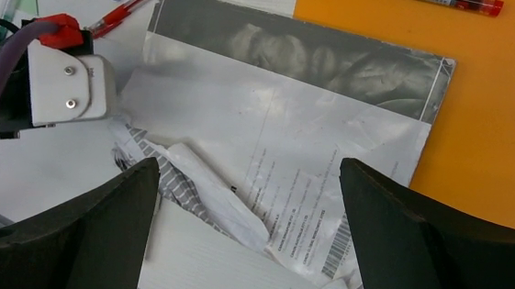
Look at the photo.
Prompt: Going by the picture, should the orange folder be shifted right or left to make it more off-centre?
1. left 2. right
Response: 2

Prompt: Turning the photo 90 degrees so its left edge becomes the bottom, would the orange folder be above or below the gripper?
1. above 2. below
Response: 1

